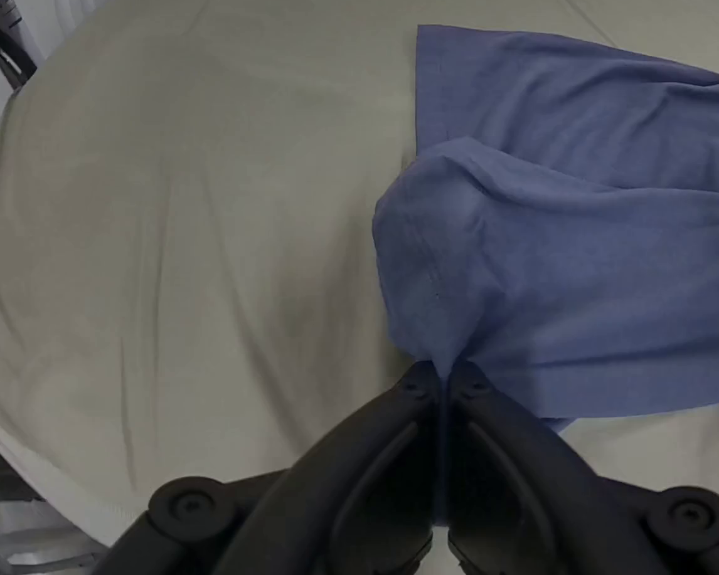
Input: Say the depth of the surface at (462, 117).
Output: I'd estimate 7.9 in.
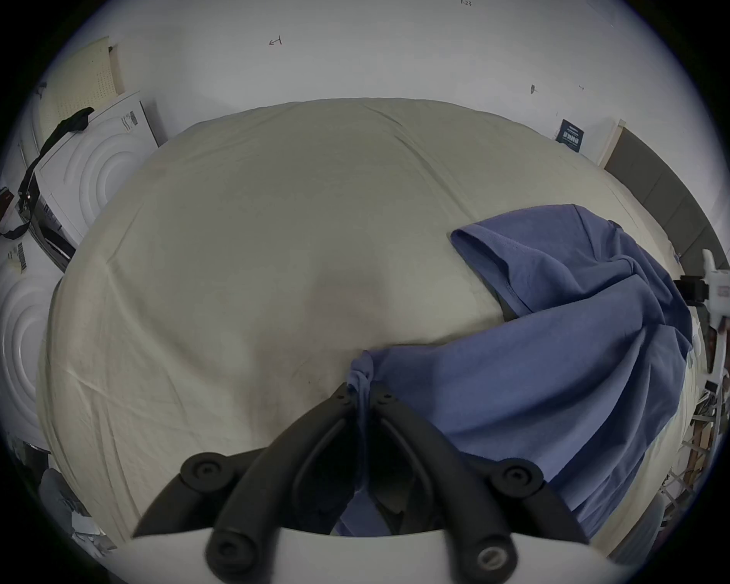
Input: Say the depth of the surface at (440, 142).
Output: I'd estimate 10.8 in.
